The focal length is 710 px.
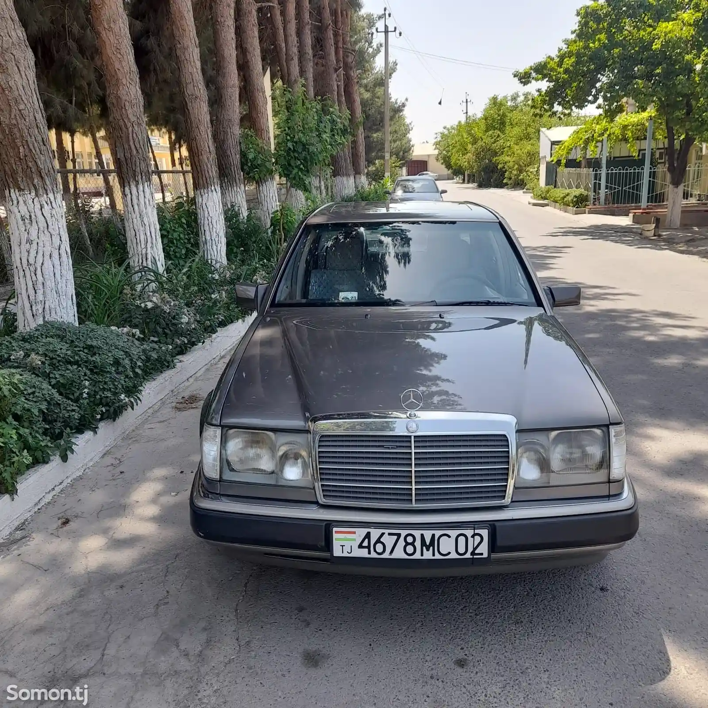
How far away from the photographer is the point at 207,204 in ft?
34.0

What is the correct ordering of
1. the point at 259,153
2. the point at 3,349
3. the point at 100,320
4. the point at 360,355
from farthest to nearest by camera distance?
the point at 259,153
the point at 100,320
the point at 3,349
the point at 360,355

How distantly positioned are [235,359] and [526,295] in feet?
5.78

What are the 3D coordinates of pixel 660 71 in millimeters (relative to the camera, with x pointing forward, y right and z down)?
(18094, 7810, -7201)

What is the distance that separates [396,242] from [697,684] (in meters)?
2.81

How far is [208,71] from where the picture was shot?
65.4 feet

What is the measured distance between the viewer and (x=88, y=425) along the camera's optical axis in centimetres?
500

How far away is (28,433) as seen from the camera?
431cm

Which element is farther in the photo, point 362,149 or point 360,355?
point 362,149

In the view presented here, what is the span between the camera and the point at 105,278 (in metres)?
7.46

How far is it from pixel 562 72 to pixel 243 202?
1333 centimetres

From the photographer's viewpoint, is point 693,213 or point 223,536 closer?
point 223,536

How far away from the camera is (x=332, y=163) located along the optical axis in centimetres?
2458

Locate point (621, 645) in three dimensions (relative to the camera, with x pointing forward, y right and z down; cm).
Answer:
(287, 108, 118)

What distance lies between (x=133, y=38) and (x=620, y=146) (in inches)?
909

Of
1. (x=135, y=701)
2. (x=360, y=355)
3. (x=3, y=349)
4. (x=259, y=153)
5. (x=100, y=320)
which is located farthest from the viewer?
(x=259, y=153)

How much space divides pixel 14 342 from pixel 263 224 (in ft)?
29.6

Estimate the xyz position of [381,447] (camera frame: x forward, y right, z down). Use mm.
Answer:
(2738, 105, 361)

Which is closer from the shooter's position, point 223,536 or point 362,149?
point 223,536

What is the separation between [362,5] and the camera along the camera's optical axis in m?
33.1

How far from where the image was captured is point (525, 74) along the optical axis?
918 inches

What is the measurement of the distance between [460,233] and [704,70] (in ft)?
52.7

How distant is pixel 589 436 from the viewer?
2830 mm
